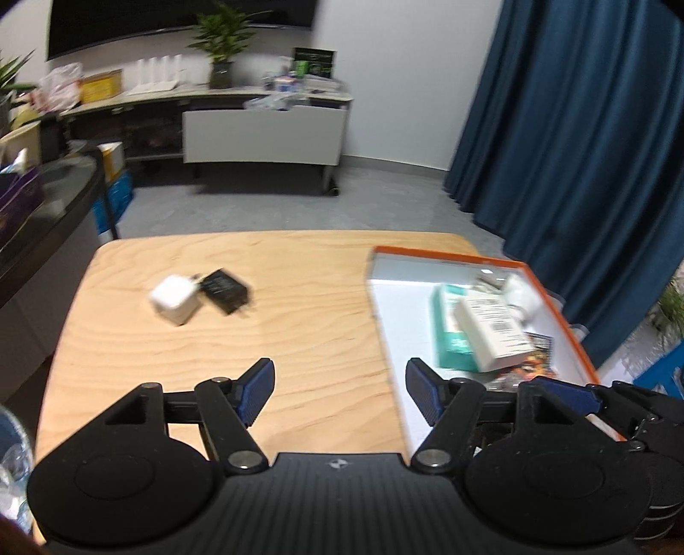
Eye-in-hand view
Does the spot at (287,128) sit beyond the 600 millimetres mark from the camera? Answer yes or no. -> Yes.
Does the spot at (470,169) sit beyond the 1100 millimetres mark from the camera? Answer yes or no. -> Yes.
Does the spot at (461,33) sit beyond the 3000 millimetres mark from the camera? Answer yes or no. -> No.
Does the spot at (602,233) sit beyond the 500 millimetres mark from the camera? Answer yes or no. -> Yes.
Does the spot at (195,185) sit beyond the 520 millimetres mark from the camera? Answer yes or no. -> Yes.
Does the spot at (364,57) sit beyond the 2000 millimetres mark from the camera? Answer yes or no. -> No.
